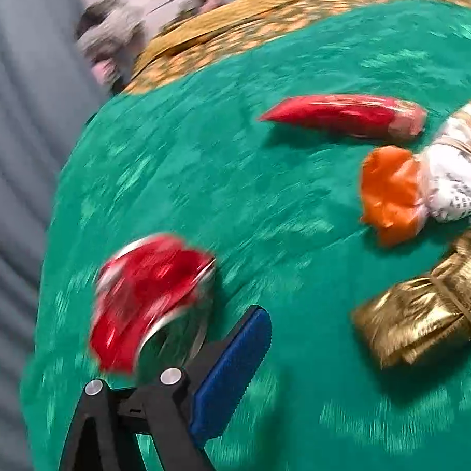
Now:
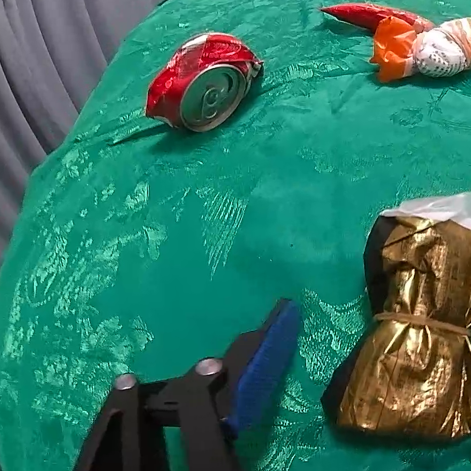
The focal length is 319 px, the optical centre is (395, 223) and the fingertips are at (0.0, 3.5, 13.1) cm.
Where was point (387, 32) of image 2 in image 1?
[378, 176]
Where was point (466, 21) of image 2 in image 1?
out of view
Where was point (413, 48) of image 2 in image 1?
[421, 189]
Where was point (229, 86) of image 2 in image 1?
[186, 324]
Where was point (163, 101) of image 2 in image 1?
[113, 368]
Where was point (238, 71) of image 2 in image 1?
[188, 307]
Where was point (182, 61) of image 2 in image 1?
[117, 305]
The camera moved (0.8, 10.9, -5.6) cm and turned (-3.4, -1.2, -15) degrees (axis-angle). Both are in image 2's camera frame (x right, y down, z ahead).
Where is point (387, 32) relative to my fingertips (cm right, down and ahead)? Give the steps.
Match in image 1: (378, 176)
Lens distortion: too large to triangulate
Depth ~ 20.6 cm
Right of the camera ~ -0.6 cm
Down from the camera ~ -14.2 cm
Offset = (right, down, depth) - fingertips = (-0.6, -14.2, 20.6) - (0.0, 3.5, 13.1) = (-0.6, -17.7, 7.5) cm
Is that point where the fingertips would close? no
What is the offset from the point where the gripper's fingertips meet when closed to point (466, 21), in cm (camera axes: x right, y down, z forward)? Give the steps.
Match in image 1: out of view, so can't triangulate
Depth ~ 22.3 cm
Right of the camera ~ 5.9 cm
Down from the camera ~ -17.0 cm
Offset = (right, down, depth) - fingertips = (5.9, -17.0, 22.3) - (0.0, 3.5, 13.1) = (5.9, -20.5, 9.2) cm
Is that point where the fingertips would close? no
